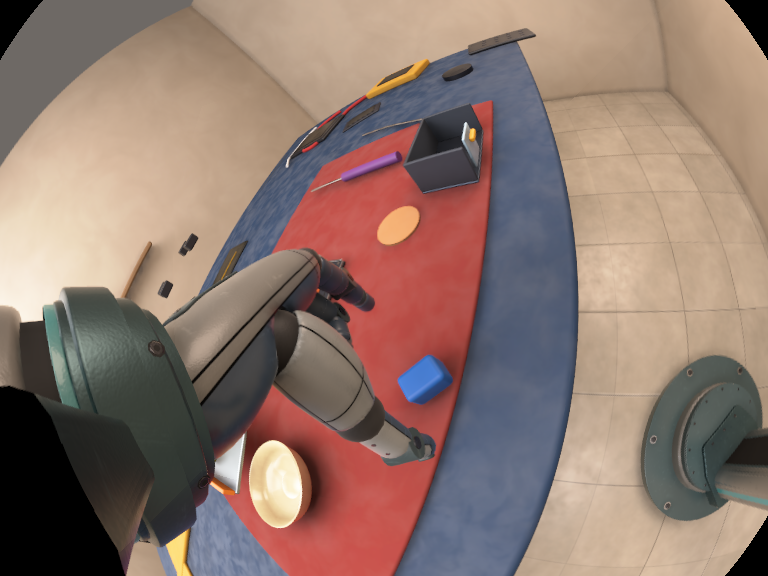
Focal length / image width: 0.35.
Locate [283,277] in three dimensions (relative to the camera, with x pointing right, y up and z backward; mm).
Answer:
(-36, 4, -92)

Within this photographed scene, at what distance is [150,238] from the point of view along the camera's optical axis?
125.1cm

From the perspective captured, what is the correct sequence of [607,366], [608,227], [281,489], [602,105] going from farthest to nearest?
[602,105] > [608,227] > [607,366] > [281,489]

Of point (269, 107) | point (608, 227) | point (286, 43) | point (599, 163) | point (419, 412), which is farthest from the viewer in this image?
point (269, 107)

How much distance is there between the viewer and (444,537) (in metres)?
0.155

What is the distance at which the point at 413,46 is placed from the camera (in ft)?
4.573

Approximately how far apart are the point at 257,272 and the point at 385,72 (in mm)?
2321

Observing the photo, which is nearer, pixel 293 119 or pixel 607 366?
pixel 607 366

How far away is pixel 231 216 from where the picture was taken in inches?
67.67

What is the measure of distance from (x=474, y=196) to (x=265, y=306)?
12.32 inches

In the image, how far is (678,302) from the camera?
548 mm

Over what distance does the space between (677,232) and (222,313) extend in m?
1.399

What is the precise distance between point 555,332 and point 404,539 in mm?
228

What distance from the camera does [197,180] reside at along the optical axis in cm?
148.2

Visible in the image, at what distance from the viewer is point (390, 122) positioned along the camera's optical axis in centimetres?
64.9

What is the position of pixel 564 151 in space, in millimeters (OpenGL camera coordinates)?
(1028, 777, -1154)

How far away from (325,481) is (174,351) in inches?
10.98

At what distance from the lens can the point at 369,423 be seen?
9.2 centimetres

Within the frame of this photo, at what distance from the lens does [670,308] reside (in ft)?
1.858

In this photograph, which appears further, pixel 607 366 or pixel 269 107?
pixel 269 107

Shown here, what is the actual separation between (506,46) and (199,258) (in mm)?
2020

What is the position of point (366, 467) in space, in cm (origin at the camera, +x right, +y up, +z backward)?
(-1.7, -17.7, -22.5)

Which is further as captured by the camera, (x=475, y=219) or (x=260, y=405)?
(x=475, y=219)
